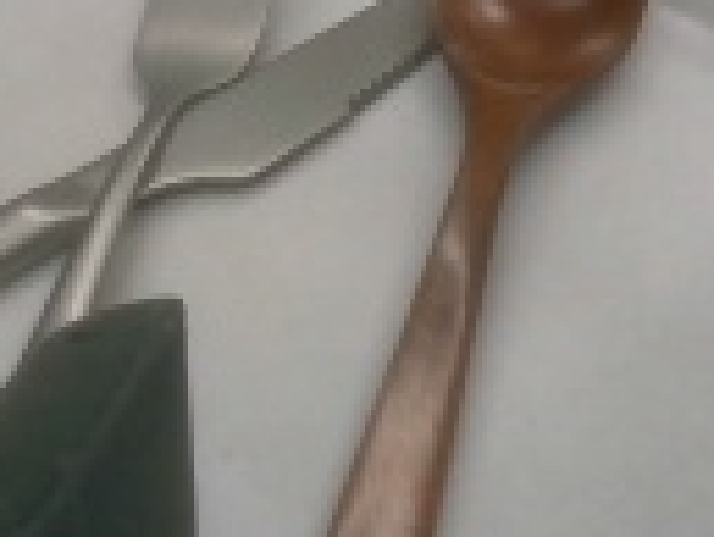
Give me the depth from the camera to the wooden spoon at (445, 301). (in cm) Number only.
18.9

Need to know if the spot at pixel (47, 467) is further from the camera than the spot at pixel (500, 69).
no

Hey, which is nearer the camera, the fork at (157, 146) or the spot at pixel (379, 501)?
spot at pixel (379, 501)

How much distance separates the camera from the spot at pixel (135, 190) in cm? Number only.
20.8

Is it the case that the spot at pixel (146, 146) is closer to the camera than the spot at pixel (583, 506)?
no

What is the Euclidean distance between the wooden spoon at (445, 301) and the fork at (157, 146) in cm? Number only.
6.1

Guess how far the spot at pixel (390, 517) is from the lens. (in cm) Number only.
17.0

